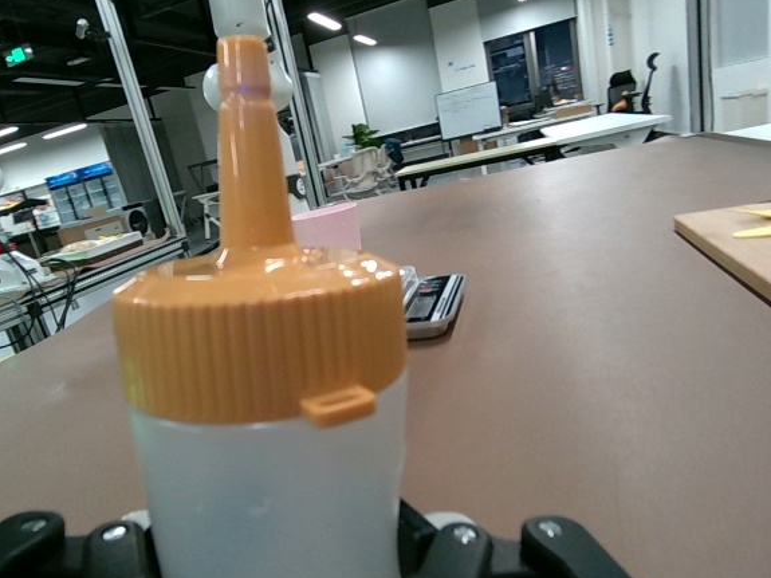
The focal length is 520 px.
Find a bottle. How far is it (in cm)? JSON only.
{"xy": [263, 349], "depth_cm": 7.4}
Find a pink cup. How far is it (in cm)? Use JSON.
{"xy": [331, 225], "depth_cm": 51.4}
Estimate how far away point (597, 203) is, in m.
0.863
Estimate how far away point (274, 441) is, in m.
0.076
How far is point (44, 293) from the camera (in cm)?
144.7
